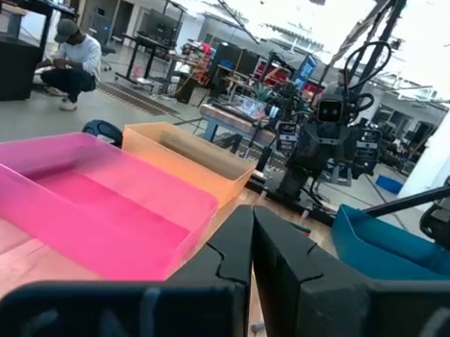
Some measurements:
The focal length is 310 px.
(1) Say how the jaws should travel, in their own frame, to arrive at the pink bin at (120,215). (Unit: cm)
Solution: In the gripper's own frame, the offset from the fingertips to the pink bin at (120,215) is 16.9 centimeters to the left, 16.7 centimeters down and 30.8 centimeters forward.
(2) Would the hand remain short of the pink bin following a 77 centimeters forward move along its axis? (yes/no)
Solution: no
